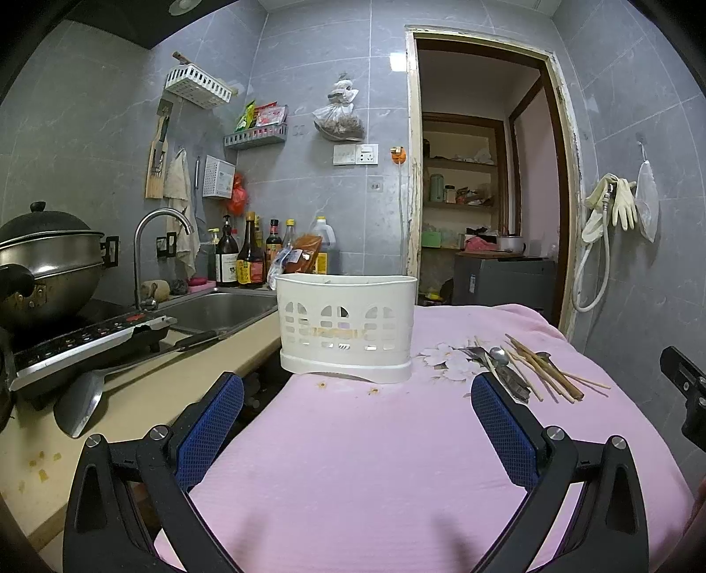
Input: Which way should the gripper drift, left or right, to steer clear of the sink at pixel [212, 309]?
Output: Right.
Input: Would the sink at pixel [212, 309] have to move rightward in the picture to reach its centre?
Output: Yes.
